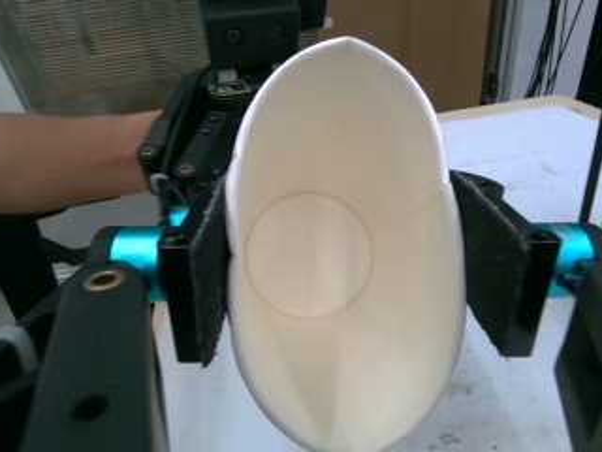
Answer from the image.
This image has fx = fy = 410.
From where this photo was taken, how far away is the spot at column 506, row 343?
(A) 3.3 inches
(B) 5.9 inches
A
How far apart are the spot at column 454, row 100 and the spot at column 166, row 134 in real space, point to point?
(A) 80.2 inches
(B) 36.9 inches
A
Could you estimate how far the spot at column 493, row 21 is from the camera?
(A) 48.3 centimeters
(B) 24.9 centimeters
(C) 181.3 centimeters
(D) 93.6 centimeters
C
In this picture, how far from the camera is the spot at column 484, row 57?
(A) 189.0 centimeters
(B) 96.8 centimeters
A
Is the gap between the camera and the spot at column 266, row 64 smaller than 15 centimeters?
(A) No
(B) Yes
A
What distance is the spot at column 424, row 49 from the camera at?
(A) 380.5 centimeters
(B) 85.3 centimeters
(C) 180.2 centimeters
C
